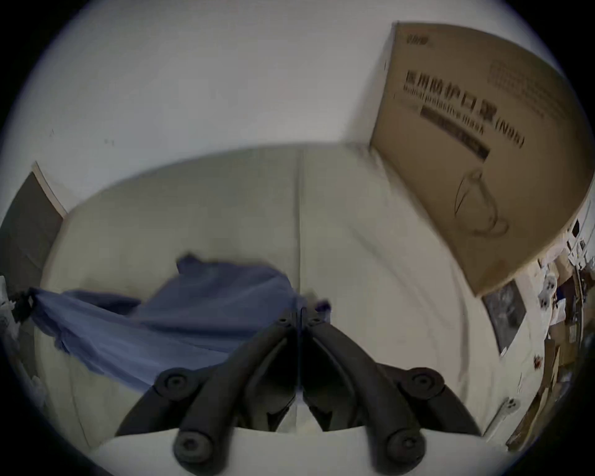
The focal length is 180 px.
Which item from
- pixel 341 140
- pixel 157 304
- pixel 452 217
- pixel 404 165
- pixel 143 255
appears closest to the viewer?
pixel 157 304

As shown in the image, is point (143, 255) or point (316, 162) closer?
point (143, 255)

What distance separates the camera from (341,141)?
21.24 inches

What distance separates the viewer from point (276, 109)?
0.42m

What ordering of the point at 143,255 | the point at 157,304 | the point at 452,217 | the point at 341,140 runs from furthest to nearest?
the point at 341,140 > the point at 452,217 > the point at 143,255 > the point at 157,304

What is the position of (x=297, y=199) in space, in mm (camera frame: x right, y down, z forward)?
(0, -75, 338)

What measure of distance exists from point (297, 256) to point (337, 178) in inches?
9.05

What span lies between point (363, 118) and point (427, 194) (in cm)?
33.4

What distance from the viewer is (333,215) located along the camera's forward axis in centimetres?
31.7

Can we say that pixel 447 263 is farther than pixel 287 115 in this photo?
No

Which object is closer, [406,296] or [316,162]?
[406,296]

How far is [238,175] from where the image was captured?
1.256ft

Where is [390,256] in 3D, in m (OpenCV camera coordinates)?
(0.157, 0.030, 0.269)

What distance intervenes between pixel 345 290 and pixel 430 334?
0.520 feet

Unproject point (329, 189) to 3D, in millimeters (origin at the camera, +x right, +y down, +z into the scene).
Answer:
(70, -105, 364)

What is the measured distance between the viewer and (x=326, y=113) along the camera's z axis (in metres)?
0.45

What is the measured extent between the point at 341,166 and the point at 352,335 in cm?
38.6

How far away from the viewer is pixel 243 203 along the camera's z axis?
0.33 metres

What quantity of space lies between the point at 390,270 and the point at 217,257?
0.897ft

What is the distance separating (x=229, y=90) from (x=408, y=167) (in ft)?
1.75

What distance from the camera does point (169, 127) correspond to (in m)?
0.36

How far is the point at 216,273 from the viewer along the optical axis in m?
0.23

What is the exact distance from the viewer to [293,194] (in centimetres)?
34.8
